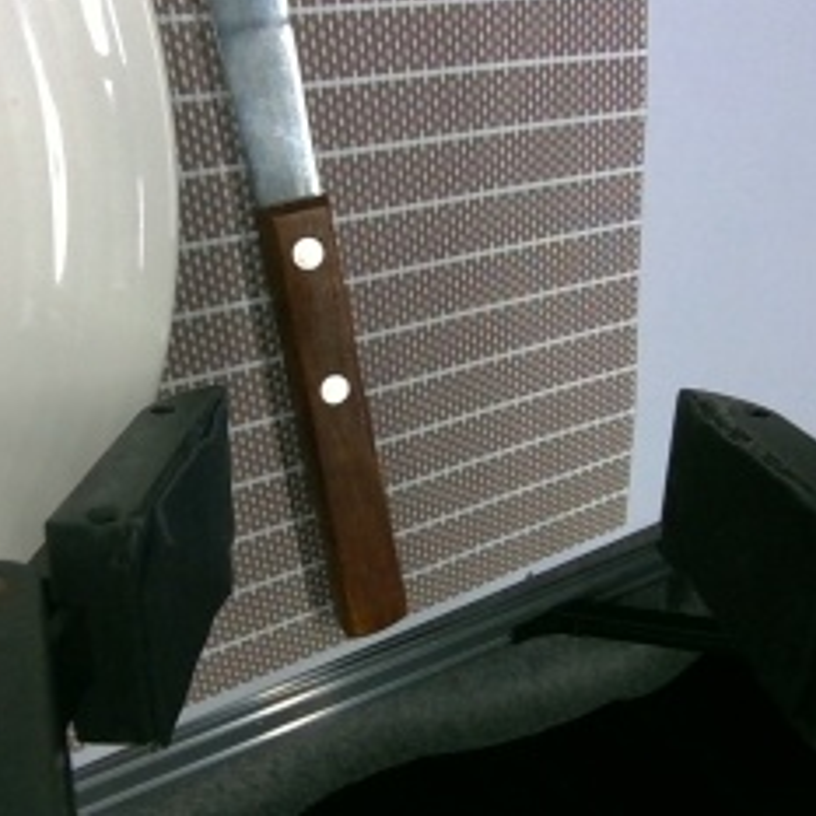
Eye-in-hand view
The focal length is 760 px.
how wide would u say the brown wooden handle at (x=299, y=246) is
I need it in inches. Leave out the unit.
0.5
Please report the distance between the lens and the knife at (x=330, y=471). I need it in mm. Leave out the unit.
156
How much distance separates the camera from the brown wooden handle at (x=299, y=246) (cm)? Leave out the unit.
13.9
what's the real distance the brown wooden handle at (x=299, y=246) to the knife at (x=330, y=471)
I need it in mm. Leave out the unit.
46
